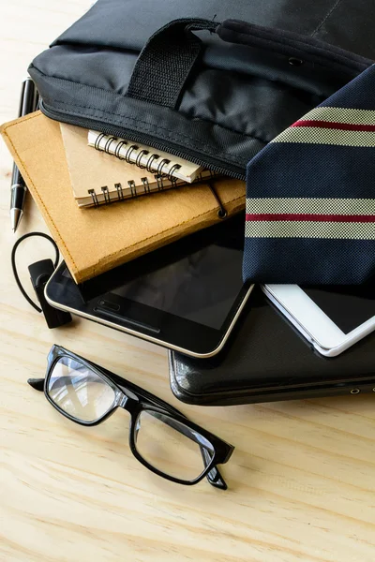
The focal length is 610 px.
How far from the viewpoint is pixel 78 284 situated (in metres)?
0.59

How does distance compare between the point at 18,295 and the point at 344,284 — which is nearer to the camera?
the point at 344,284

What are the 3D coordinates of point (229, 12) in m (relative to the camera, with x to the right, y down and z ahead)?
(0.04, -0.27, 0.61)

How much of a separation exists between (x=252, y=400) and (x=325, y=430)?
7 cm

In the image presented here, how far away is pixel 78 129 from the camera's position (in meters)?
0.63

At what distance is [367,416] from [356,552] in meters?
0.12

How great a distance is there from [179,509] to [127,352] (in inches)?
6.3

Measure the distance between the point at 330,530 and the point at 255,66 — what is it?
430 mm

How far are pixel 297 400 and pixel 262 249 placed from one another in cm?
15

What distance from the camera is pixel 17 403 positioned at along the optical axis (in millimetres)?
600

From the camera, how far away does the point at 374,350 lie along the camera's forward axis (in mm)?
537

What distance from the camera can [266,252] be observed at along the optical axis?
55 centimetres

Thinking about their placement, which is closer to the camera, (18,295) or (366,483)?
(366,483)

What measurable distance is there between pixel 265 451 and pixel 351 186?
0.25 meters

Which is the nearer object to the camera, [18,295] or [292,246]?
[292,246]

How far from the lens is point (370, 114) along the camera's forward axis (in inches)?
21.7

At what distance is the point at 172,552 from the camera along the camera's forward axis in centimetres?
53

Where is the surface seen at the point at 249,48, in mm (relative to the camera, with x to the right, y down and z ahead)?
(61, -228, 594)

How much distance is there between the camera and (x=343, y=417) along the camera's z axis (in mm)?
571

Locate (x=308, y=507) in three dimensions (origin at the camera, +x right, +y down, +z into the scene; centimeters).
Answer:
(11, 20, 53)

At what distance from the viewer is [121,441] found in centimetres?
58
